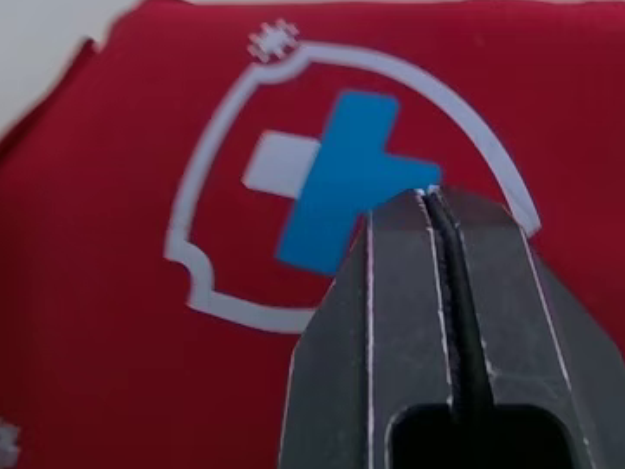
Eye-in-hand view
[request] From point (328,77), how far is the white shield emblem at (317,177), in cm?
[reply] 2.5 centimetres
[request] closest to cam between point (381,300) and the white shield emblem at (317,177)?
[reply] point (381,300)
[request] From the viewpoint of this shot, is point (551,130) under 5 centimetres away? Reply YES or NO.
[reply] NO
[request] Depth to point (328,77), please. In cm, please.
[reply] 13.9 centimetres
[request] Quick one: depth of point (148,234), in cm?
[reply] 13.3 centimetres
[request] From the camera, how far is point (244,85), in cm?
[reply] 14.3 centimetres
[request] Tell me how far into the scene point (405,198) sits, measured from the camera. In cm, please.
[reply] 9.0 centimetres
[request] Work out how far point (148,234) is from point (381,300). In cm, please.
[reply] 7.7 centimetres
